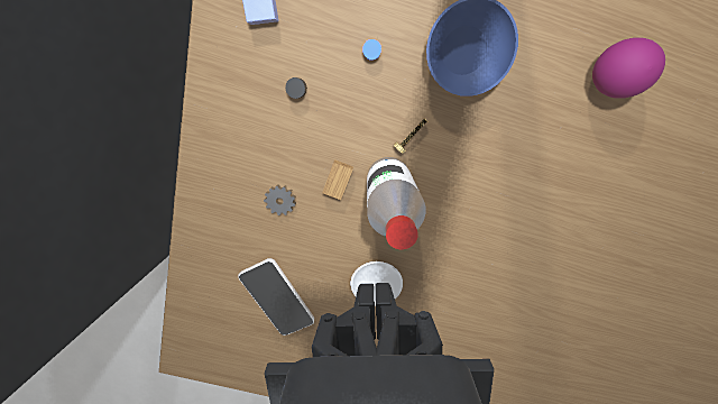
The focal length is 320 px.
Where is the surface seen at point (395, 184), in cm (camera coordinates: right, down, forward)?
(3.9, -1.9, 34.5)

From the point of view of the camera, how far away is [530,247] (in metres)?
0.517

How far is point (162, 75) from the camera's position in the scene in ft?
2.292

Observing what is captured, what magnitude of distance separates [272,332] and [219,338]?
0.101m

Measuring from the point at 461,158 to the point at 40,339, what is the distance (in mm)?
779

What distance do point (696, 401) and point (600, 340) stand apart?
0.266 meters

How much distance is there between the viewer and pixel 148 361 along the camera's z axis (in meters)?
1.429

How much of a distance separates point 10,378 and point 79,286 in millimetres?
161

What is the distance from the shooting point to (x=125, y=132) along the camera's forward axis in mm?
633

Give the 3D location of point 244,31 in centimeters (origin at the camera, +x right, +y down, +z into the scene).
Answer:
(-14.9, -22.0, 41.6)

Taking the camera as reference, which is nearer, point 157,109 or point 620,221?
point 620,221

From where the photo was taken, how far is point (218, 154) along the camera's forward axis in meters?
0.473

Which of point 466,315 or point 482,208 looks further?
point 466,315

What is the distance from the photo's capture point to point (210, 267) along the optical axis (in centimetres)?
54.1

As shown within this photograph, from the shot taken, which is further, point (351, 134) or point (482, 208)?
point (482, 208)

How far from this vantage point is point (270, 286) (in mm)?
543

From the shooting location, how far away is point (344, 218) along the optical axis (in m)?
0.505
